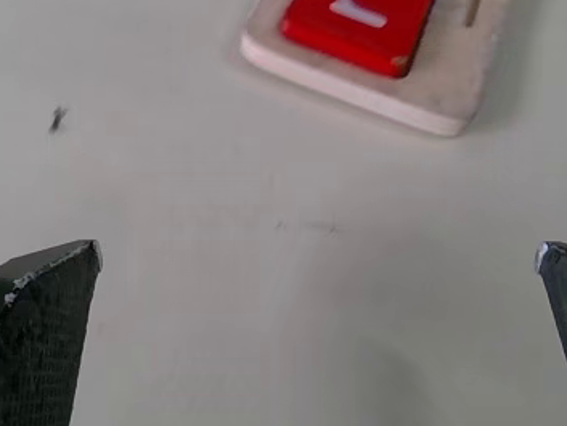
[request] How far off is the spot at pixel (105, 187) from whoever took this picture?
[reply] The depth is 137 millimeters.
[request] Estimate the distance between the camera and the spot at pixel (481, 87).
[reply] Looks like 154 millimeters.
[request] For this image, determine the depth of the spot at pixel (365, 100).
[reply] 153 millimeters.
